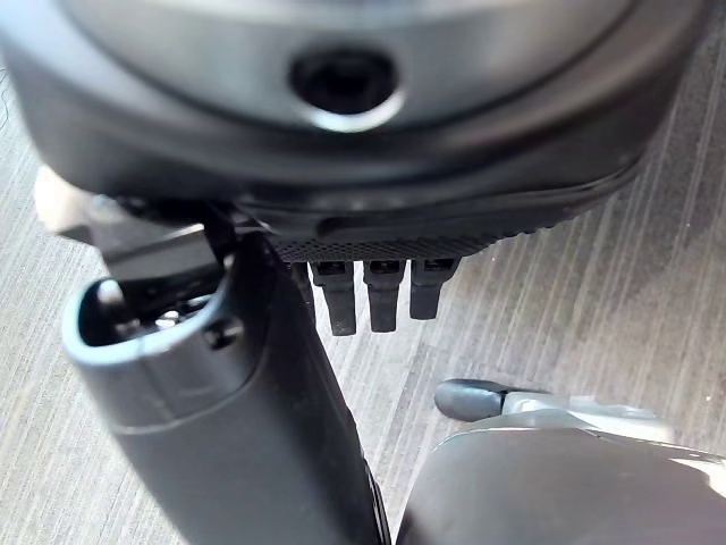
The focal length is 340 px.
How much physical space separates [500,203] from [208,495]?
0.072 meters

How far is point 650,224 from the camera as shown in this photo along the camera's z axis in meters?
0.556

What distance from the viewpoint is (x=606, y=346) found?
1.804ft

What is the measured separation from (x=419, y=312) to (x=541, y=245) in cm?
50.9

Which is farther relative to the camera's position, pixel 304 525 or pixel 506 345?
pixel 506 345

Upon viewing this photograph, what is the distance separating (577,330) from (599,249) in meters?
0.141

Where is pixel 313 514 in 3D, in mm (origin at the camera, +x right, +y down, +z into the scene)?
(-10, 48, 72)

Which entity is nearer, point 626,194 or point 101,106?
point 101,106

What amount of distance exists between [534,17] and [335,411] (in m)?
0.076

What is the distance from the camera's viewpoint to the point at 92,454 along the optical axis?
2.112 feet

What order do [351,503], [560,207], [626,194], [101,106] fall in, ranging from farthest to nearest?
1. [626,194]
2. [351,503]
3. [560,207]
4. [101,106]

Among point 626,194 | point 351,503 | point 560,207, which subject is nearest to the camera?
point 560,207

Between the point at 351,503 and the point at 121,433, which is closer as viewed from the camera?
the point at 121,433

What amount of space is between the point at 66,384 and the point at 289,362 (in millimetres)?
862

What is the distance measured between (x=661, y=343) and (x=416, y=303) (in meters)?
0.577

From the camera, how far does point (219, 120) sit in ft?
0.138

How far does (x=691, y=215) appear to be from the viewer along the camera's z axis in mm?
543

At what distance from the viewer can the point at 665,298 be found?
53.8 centimetres

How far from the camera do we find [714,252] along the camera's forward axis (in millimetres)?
529

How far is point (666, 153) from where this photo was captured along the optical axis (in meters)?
0.563

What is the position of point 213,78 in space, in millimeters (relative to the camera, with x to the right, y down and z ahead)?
(-17, -24, 39)

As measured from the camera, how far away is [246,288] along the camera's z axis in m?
0.058

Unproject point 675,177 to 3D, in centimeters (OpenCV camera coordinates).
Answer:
(51.1, -17.7, 55.5)
